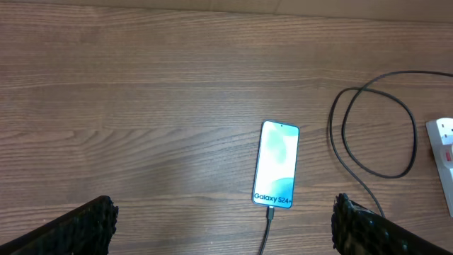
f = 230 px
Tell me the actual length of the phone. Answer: around 15.6 cm
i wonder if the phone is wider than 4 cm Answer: yes
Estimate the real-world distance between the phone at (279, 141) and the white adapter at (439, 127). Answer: Straight line: 35.7 cm.
